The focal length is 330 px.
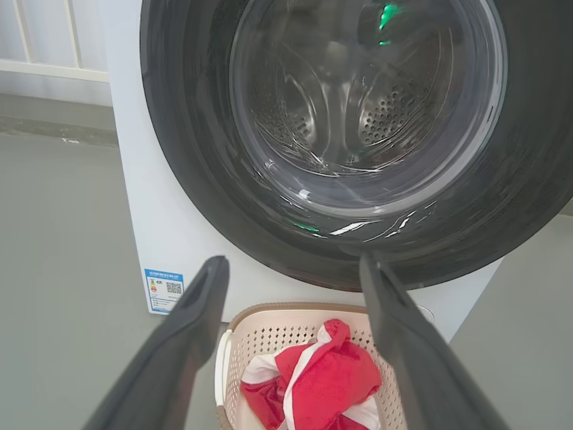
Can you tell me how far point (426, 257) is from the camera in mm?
442

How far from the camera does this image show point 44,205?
3.079 feet

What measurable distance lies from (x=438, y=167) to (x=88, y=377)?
0.64m

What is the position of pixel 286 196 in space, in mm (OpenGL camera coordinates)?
(1, 26, -467)

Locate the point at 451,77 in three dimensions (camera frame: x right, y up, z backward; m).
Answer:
(0.201, 0.169, -0.392)

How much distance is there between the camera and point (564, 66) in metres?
0.31

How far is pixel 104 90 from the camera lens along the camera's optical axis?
1228 mm

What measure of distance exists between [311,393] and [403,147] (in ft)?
1.16

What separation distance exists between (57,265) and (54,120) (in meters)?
0.67

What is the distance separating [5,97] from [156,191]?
1283 millimetres

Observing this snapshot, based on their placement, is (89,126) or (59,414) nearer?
(59,414)

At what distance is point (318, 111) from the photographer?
0.45m

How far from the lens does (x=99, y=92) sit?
1.24 metres

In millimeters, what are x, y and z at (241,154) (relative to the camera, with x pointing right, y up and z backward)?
(-60, 81, -443)

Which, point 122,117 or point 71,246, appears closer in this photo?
point 122,117

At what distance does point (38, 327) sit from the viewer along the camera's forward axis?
621mm

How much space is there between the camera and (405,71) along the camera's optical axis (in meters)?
0.40

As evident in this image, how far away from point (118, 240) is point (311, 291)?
54.7cm

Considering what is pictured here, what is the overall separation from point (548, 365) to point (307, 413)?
57.0 centimetres

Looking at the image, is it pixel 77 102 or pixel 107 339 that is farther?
pixel 77 102

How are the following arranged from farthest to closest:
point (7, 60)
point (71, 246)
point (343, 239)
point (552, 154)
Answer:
point (7, 60) → point (71, 246) → point (343, 239) → point (552, 154)

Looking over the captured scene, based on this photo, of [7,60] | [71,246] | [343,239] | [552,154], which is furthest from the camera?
[7,60]

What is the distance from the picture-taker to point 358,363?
0.45 m
